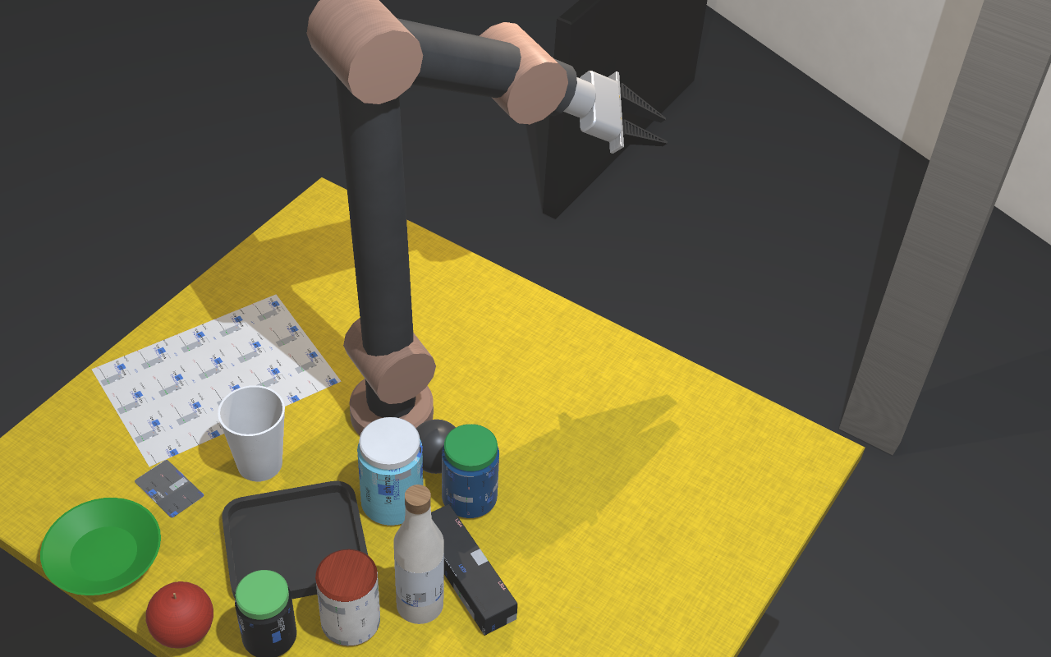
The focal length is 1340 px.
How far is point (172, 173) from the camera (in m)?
3.62
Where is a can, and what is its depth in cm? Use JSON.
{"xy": [348, 597], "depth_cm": 158.5}
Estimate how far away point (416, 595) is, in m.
1.64
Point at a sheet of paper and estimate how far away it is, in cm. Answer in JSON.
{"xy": [204, 369], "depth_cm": 196.4}
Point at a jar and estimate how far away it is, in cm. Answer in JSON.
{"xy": [265, 613], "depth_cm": 157.2}
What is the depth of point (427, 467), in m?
1.81
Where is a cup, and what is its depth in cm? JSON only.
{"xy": [251, 419], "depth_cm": 183.1}
